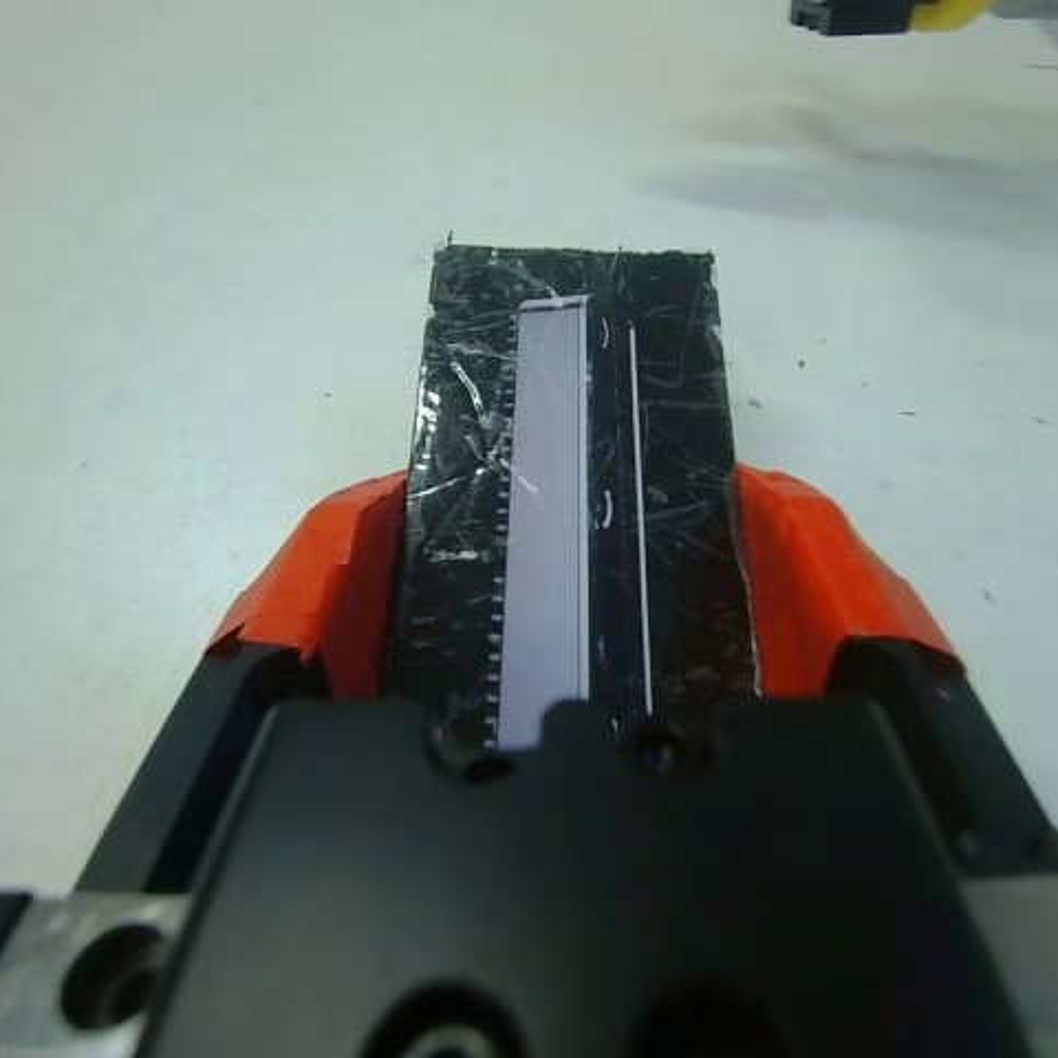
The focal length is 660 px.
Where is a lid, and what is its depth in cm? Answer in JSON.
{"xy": [567, 474], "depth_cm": 12.0}
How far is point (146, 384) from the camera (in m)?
0.180
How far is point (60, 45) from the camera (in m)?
0.336
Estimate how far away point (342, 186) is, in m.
0.245
